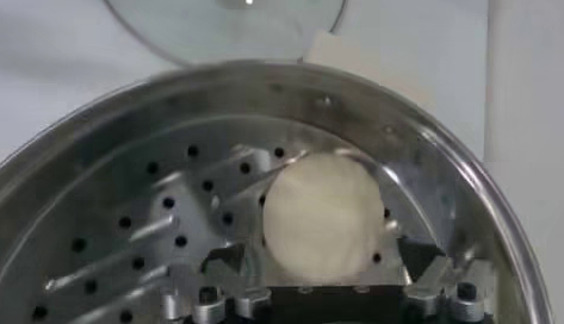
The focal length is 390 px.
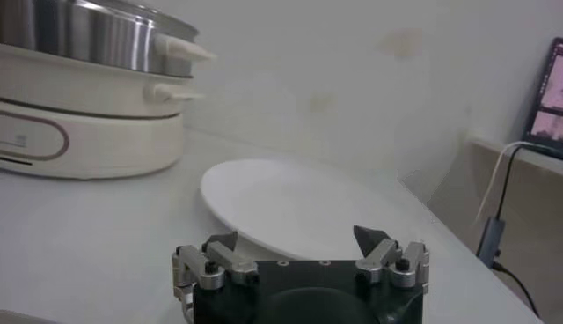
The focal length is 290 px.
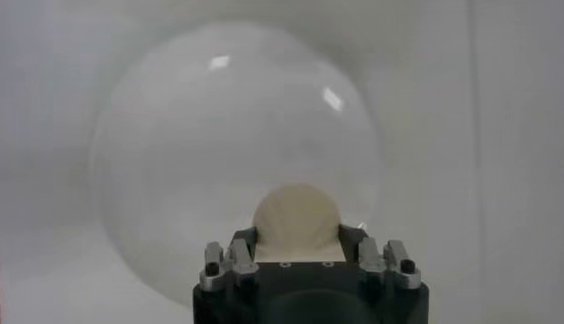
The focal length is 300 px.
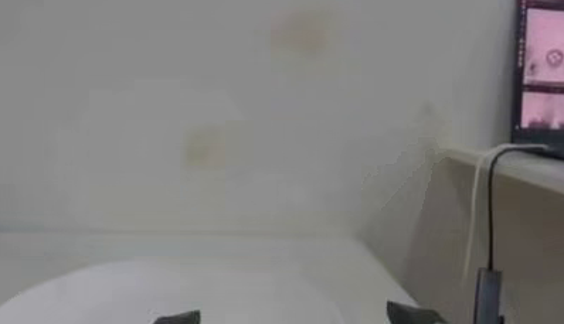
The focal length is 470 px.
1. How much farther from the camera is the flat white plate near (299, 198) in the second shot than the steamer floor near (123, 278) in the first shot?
25.3 centimetres
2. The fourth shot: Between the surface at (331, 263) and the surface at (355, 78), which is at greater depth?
The surface at (355, 78)
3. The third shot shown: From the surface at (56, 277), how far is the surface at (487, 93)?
58.9 centimetres
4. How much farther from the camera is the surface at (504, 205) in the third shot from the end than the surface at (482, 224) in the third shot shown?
32.1 centimetres
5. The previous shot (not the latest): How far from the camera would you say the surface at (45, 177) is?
29.3 centimetres
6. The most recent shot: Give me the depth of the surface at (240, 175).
75.3 centimetres
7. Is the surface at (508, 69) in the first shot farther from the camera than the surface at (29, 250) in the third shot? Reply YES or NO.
YES
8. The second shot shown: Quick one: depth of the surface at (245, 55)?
70.9 centimetres
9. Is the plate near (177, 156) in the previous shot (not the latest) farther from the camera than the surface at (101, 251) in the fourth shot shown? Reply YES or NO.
NO
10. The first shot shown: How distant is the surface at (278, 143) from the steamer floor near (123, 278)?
12.0 centimetres
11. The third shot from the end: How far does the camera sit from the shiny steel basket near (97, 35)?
32.1 centimetres
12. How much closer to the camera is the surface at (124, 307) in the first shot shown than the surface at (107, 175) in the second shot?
16.3 centimetres
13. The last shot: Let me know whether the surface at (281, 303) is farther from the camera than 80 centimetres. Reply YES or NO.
NO
